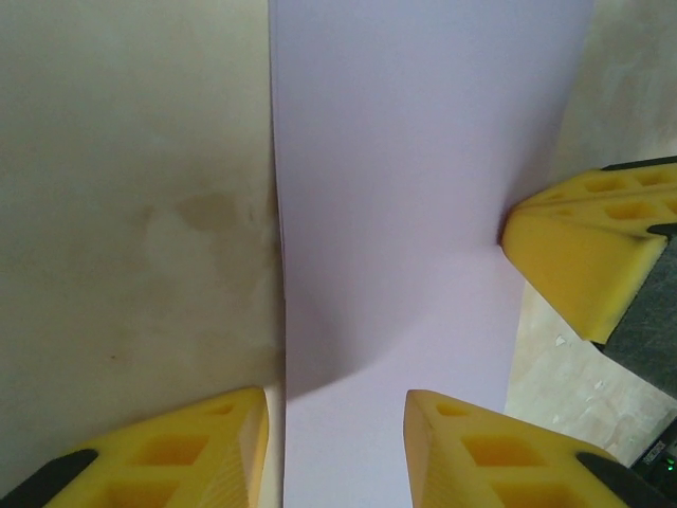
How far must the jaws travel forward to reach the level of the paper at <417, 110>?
3.1 centimetres.
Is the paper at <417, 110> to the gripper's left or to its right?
Right.
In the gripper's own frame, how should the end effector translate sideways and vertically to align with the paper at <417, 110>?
Right 1.8 centimetres, up 6.0 centimetres.
